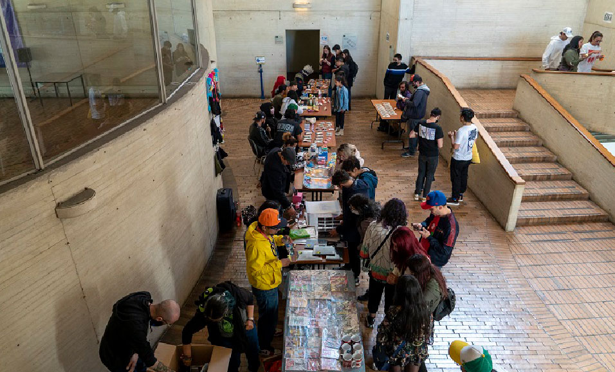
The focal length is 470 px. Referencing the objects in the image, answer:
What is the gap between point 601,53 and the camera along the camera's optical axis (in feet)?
41.4

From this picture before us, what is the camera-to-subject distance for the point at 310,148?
9367mm

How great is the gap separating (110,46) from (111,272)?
328 centimetres

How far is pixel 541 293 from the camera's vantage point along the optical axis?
7086mm

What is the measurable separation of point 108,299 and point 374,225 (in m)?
3.03

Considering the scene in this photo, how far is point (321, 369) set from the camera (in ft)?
15.1

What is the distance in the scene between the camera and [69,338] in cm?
441

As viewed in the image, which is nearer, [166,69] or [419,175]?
[166,69]

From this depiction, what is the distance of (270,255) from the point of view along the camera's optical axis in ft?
17.0

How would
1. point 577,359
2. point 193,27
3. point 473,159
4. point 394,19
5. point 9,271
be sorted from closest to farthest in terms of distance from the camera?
point 9,271, point 577,359, point 193,27, point 473,159, point 394,19

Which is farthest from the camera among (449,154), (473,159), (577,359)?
(449,154)

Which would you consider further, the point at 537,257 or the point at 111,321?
the point at 537,257

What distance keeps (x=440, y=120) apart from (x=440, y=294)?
8.22 metres

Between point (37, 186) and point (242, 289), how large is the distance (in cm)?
218

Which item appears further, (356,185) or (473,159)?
(473,159)

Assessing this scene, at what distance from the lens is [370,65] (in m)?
16.4

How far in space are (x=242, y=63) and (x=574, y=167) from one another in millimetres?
10985

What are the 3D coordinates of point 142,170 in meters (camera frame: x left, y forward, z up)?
(1.86, 5.26, 0.18)

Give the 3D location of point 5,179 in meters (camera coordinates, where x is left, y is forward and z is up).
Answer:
(2.43, 3.76, 0.05)

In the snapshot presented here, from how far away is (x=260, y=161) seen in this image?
36.9ft

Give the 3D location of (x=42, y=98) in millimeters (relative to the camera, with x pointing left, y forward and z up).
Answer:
(2856, 5039, 947)

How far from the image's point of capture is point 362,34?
52.3ft

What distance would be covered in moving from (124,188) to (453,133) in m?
6.32
